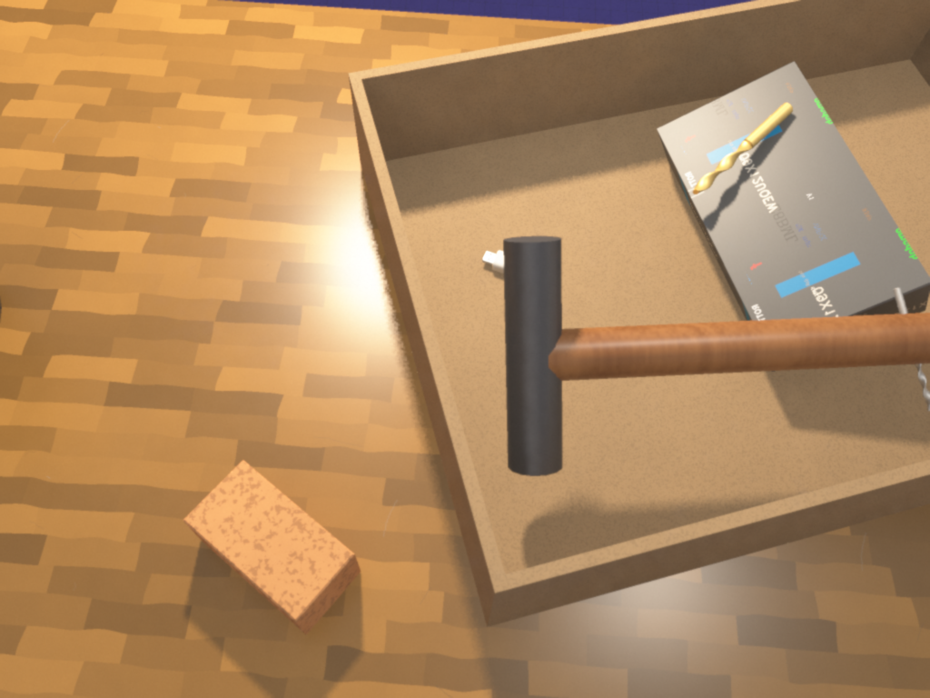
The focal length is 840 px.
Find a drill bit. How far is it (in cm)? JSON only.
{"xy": [745, 145], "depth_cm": 47.6}
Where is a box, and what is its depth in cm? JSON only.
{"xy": [274, 545], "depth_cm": 39.2}
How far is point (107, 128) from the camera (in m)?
0.555
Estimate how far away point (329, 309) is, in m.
0.493
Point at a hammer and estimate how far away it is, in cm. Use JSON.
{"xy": [657, 349], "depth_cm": 38.9}
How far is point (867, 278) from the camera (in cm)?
43.6
